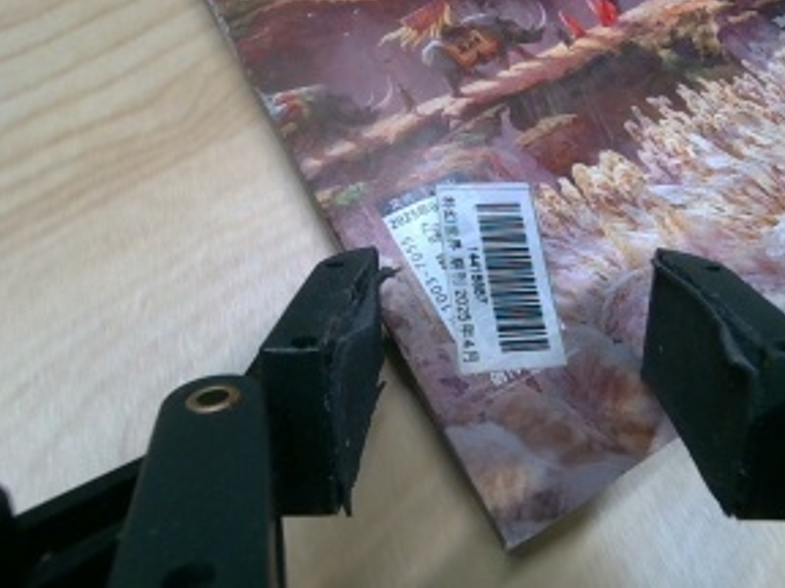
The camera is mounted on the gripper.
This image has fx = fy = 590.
Operator: What's the depth of the cover @ 571,99 in this frame (mm)? Number only.
Robot: 134
Operator: Could you tell me the width of the white barcode sticker @ 502,325 (mm)? Number only.
Robot: 17
Operator: How distant is the cover @ 571,99 from the white barcode sticker @ 502,325 (mm)? Number only.
Robot: 63
Operator: How far away from the viewer does the white barcode sticker @ 502,325 sit (mm)? Number only.
Robot: 97
